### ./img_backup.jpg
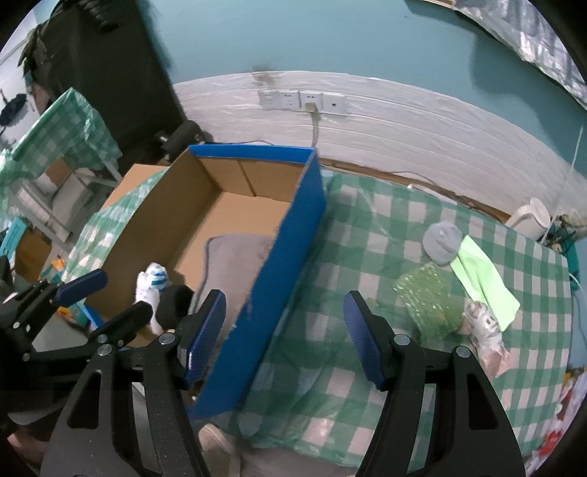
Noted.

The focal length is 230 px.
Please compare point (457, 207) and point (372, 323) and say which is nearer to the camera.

When point (457, 207) and point (372, 323) are compared by distance to the camera, the closer is point (372, 323).

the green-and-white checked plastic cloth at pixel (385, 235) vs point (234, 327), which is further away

Between the green-and-white checked plastic cloth at pixel (385, 235) and point (234, 327), the one lying at greater depth is the green-and-white checked plastic cloth at pixel (385, 235).

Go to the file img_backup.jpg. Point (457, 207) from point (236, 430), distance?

The actual distance between point (457, 207) and point (236, 430) is close to 0.453 m.

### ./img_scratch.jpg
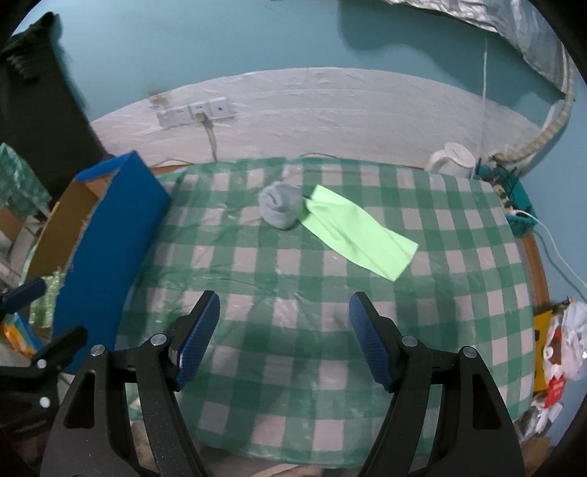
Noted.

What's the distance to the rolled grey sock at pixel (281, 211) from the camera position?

Looking through the camera, the rolled grey sock at pixel (281, 211) is about 0.291 m away.

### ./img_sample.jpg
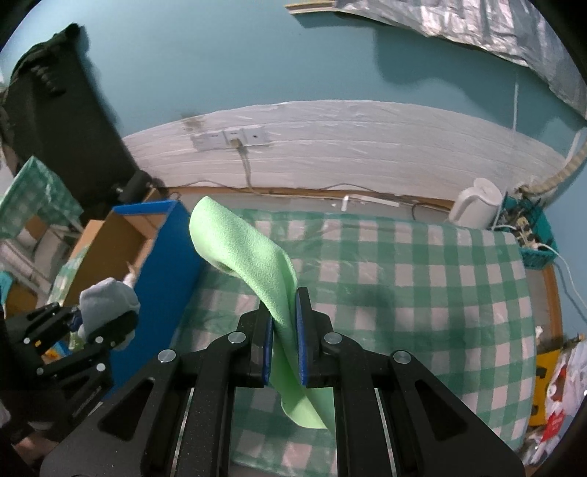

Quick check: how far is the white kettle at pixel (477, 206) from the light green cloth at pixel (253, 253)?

In the real scene, the white kettle at pixel (477, 206) and the light green cloth at pixel (253, 253) are separated by 0.733 m, point to point.

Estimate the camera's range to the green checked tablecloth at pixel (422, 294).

By my estimate, the green checked tablecloth at pixel (422, 294) is 0.288 m from the camera.

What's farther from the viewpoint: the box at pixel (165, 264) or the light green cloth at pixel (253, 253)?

Of the box at pixel (165, 264) and the light green cloth at pixel (253, 253), the one sitting further away is the box.

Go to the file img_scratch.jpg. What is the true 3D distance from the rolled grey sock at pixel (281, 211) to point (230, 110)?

In the real scene, the rolled grey sock at pixel (281, 211) and point (230, 110) are separated by 0.628 m, point to point.

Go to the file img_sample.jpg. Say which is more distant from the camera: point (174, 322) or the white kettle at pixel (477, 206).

Checking point (174, 322) against the white kettle at pixel (477, 206), the farther from the camera turns out to be the white kettle at pixel (477, 206).

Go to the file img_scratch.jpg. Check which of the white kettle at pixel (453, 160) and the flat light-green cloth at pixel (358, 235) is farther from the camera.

Out of the white kettle at pixel (453, 160) and the flat light-green cloth at pixel (358, 235), the one further from the camera is the white kettle.

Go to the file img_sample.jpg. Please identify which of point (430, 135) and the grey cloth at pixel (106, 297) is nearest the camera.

Comparing how far point (430, 135) and the grey cloth at pixel (106, 297) are from the camera, the nearer is the grey cloth at pixel (106, 297).

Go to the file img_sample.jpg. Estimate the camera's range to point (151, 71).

The range from the camera to point (151, 71) is 0.581 m.

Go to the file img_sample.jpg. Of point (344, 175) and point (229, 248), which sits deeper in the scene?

Of point (344, 175) and point (229, 248), the more distant from the viewpoint is point (344, 175).

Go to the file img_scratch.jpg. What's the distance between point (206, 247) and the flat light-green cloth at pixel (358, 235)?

The distance of point (206, 247) from the flat light-green cloth at pixel (358, 235) is about 0.204 m.

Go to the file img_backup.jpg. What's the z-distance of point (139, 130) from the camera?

The estimated depth of point (139, 130) from the camera is 0.794 m.

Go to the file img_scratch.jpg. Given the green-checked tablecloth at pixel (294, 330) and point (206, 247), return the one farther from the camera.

Ranking the green-checked tablecloth at pixel (294, 330) and point (206, 247) by depth, the farther comes out as point (206, 247).

